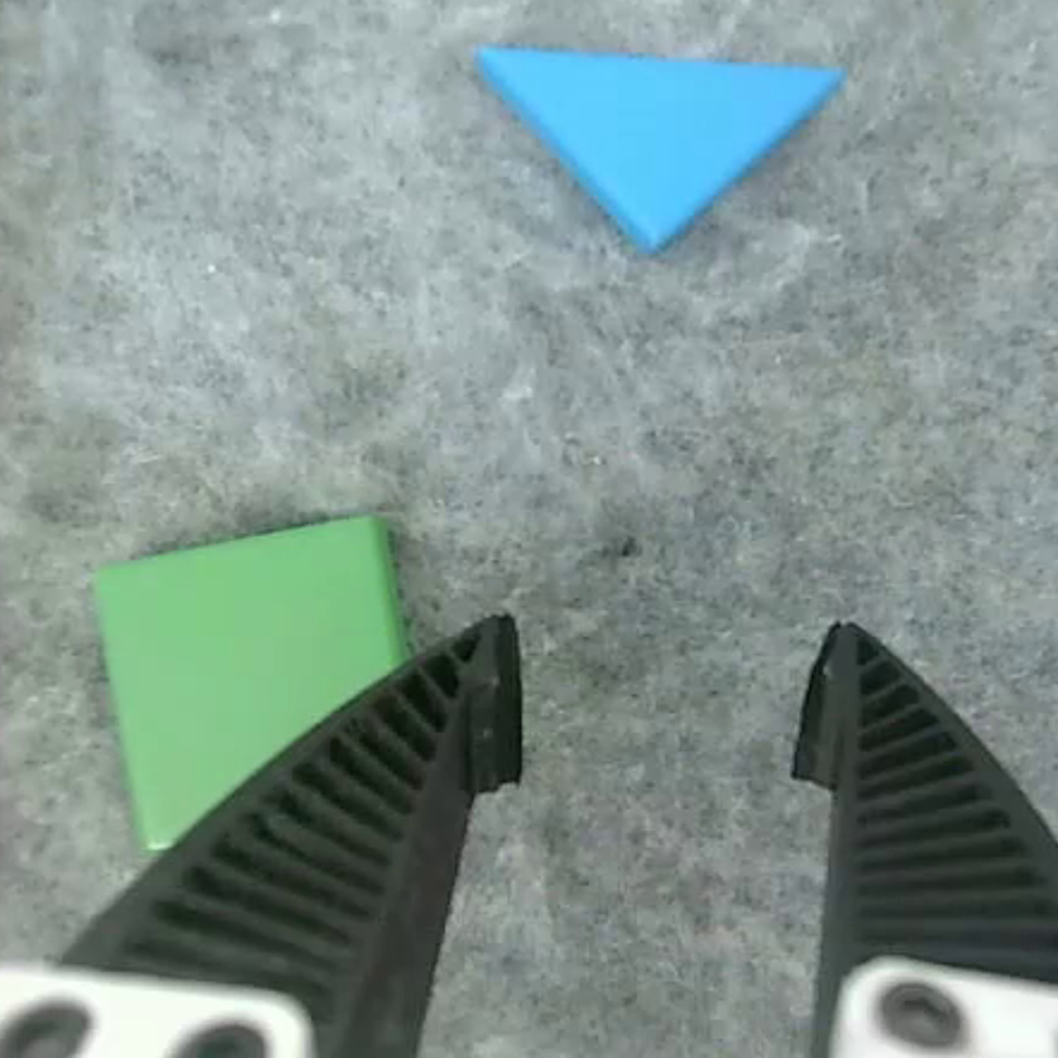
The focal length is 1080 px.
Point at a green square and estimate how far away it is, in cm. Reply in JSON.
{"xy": [247, 664], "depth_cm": 13.3}
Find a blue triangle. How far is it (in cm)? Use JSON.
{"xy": [657, 125], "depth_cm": 14.2}
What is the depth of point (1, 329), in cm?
14.5
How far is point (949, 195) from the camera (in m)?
0.152
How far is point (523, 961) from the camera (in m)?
0.144
